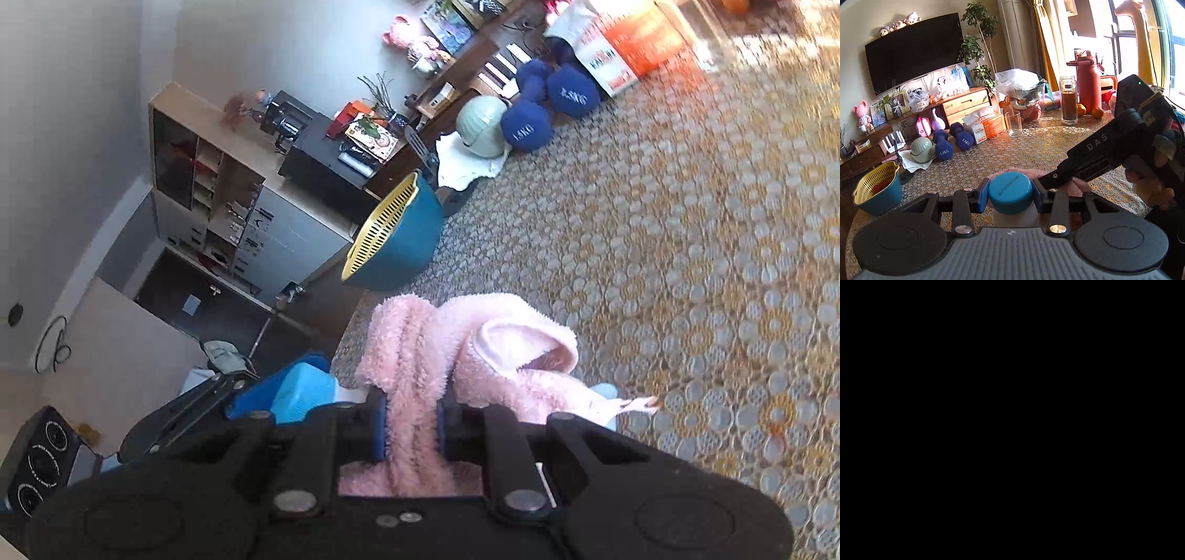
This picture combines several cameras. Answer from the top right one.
[request] Which is nearer to us in this shot, the blue lid seen at (1010, 192) or the pink cloth seen at (1079, 185)?
[reply] blue lid
[request] teleop here, will the blue lid seen at (1010, 192) fit between the pads at 1 cm open? Reply YES or NO.
[reply] NO
[request] I'd like the distance from the camera to the tall jar seen at (1069, 99). In cm, please.
[reply] 50.8
